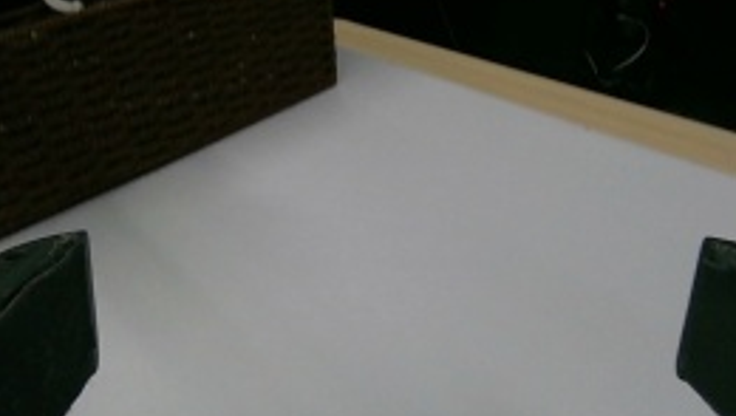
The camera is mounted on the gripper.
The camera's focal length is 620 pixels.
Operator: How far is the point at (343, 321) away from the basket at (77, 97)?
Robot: Approx. 22.6cm.
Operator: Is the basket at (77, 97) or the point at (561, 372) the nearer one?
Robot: The point at (561, 372).
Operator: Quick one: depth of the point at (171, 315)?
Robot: Approx. 32.7cm.
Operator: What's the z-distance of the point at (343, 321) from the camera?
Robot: Approx. 31.6cm.
